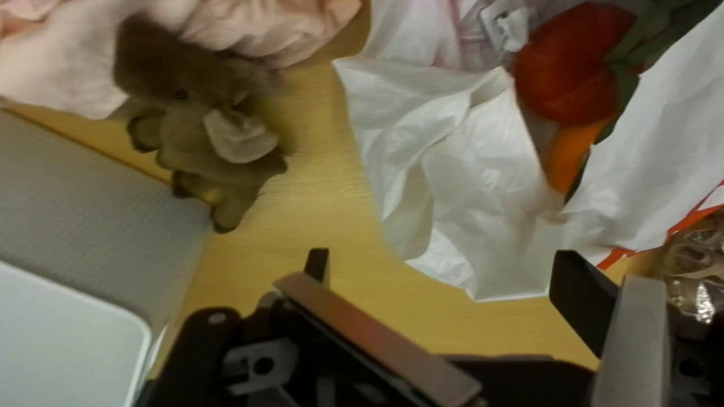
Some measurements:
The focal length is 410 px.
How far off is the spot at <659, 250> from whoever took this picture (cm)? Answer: It's roughly 42.7 centimetres from the lens.
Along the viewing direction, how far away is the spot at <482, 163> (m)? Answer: Its depth is about 0.304 metres.
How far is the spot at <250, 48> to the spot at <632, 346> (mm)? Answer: approx 286 millimetres
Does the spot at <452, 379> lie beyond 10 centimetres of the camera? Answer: No.
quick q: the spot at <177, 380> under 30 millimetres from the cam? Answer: No.
